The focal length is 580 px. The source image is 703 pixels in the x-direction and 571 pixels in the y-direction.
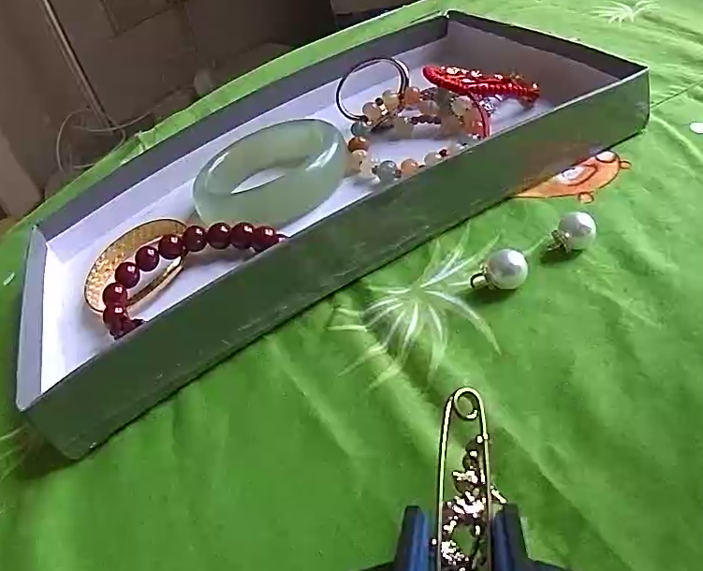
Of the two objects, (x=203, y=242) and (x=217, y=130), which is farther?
(x=217, y=130)

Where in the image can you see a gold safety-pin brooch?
[462,518]

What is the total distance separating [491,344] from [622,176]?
4.13 inches

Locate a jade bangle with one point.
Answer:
(269,167)

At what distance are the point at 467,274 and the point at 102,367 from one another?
0.132m

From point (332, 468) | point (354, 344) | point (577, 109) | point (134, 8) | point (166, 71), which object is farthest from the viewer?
point (166, 71)

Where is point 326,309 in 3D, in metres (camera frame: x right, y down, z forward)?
(-0.009, 0.009, 0.212)

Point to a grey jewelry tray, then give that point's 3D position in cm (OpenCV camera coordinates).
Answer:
(465, 181), at (4.2, -4.0, 21.2)

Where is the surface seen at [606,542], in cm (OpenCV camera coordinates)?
(6.0, 6.1, 11.9)

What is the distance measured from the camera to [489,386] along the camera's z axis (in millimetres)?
164

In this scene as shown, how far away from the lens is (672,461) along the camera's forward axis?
12.8 centimetres

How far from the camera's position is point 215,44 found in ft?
3.469

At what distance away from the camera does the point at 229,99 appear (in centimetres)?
42.3

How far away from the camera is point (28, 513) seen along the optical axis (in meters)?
0.185

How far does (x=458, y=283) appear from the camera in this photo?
0.201 meters

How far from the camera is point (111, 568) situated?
0.518 ft

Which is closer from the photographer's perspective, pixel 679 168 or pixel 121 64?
pixel 679 168

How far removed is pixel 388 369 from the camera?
18.2cm

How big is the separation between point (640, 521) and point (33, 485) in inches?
8.44

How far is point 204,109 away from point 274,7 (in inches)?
30.93
